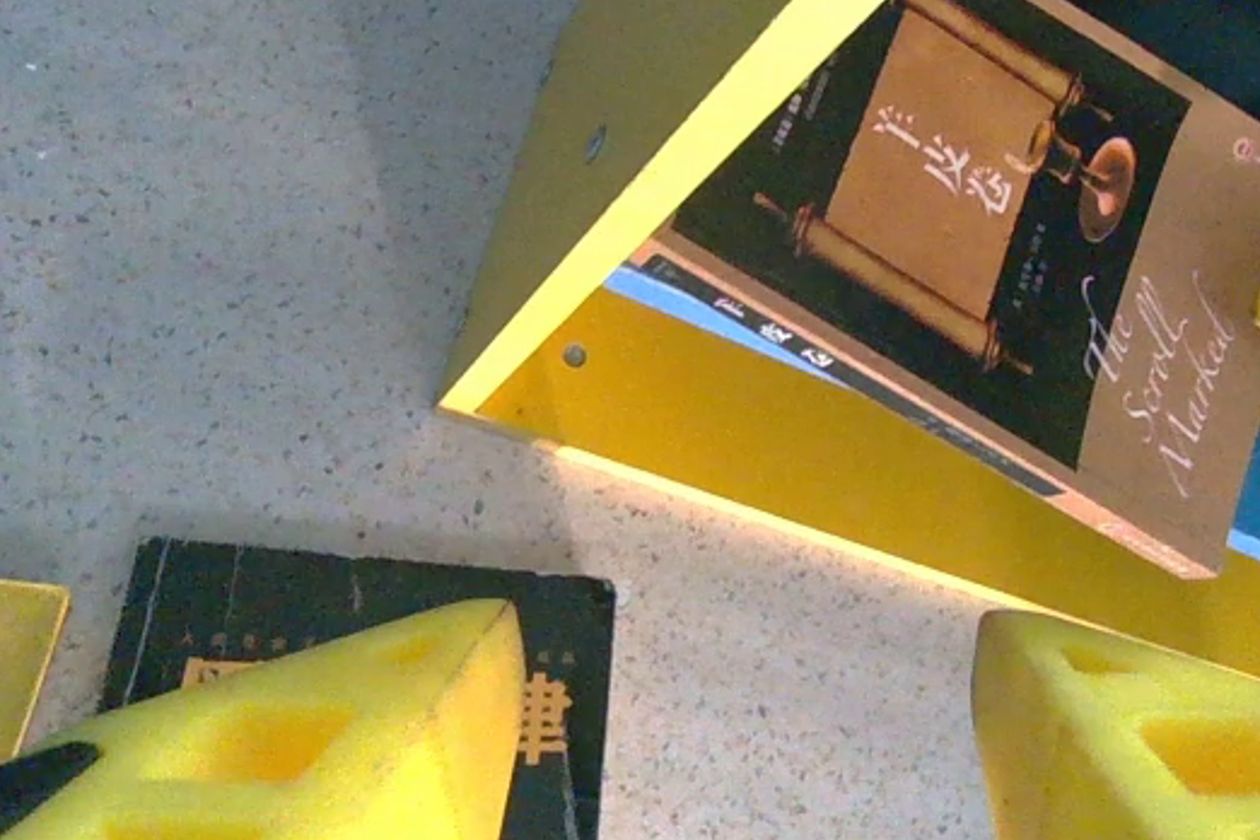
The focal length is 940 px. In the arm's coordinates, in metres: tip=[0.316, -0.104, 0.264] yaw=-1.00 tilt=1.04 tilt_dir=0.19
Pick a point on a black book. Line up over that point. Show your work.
Black book: pixel (252, 602)
Spot straight below the gripper: (310, 730)
Gap right in the picture ~ -0.026 m
Gap up in the picture ~ 0.034 m
Picture right, in the arm's axes = (cos(yaw), sin(yaw)) = (cos(-1.00), sin(-1.00)) = (0.540, -0.841)
Picture up, in the arm's axes = (-sin(yaw), cos(yaw)) = (0.841, 0.540)
Move = gap right * picture right + gap up * picture up = -0.026 * (0.540, -0.841) + 0.034 * (0.841, 0.540) = (0.015, 0.040) m
Target = tip + move = (0.316, -0.104) + (0.015, 0.040) = (0.331, -0.064) m
Distance to move = sqrt(0.015**2 + 0.040**2) = 0.043 m
Lined up to begin with (within 0.02 m)? 0.043 >= 0.02, so no
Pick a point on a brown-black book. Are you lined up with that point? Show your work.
Brown-black book: pixel (1002, 194)
Spot straight below the gripper: (310, 730)
Gap right in the picture ~ 0.129 m
Gap up in the picture ~ 0.137 m
Picture right, in the arm's axes = (cos(yaw), sin(yaw)) = (cos(-1.00), sin(-1.00)) = (0.540, -0.841)
Picture up, in the arm's axes = (-sin(yaw), cos(yaw)) = (0.841, 0.540)
Move = gap right * picture right + gap up * picture up = 0.129 * (0.540, -0.841) + 0.137 * (0.841, 0.540) = (0.185, -0.035) m
Target = tip + move = (0.316, -0.104) + (0.185, -0.035) = (0.501, -0.139) m
Distance to move = sqrt(0.185**2 + (-0.035)**2) = 0.188 m
Lined up (within 0.02 m)? 0.188 >= 0.02, so no
